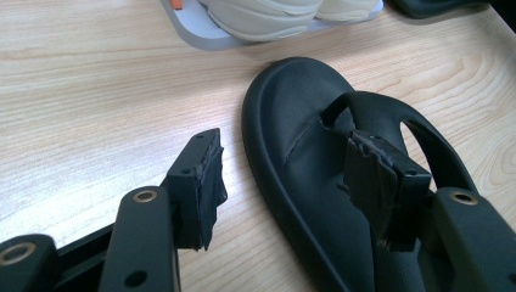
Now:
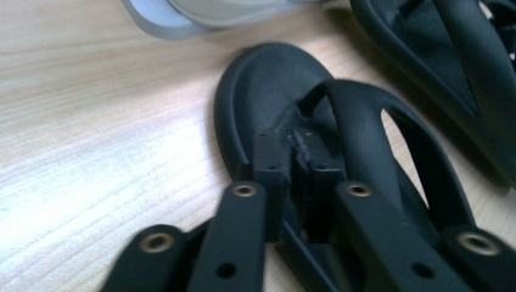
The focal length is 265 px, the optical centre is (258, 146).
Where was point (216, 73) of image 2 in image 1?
[245, 81]
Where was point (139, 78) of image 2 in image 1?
[178, 81]
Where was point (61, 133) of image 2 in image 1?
[108, 122]
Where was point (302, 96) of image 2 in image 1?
[325, 107]
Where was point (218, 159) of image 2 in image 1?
[242, 159]
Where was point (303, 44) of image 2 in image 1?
[329, 61]
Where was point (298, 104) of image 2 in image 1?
[321, 113]
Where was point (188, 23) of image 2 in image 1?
[225, 36]
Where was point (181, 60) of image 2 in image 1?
[216, 68]
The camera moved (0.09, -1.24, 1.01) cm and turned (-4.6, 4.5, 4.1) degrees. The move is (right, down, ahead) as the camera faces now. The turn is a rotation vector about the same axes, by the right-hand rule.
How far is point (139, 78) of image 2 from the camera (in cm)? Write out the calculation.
Match in image 1: (178, 81)
Lens distortion: small
Without the rotation = (178, 81) rotated by (4.6, -4.5, -4.1) degrees = (147, 63)
Shift in y = 63 - 78 = -15 px
Pixels from centre = 63 - 146 = -83 px
Depth = (focal length · move down - pixels from centre · move ahead) / shift = (265 · (-1.24) - (-83) · 1.01) / (-15) = (-328.6 - (-83.83)) / (-15) = -244.77 / (-15) = 16.3 cm
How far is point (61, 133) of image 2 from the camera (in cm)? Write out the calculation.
Match in image 1: (108, 122)
Lens distortion: small
Without the rotation = (108, 122) rotated by (4.6, -4.5, -4.1) degrees = (75, 111)
Shift in y = 111 - 133 = -22 px
Pixels from centre = 111 - 146 = -35 px
Depth = (focal length · move down - pixels from centre · move ahead) / shift = (265 · (-1.24) - (-35) · 1.01) / (-22) = (-328.6 - (-35.35)) / (-22) = -293.25 / (-22) = 13.3 cm
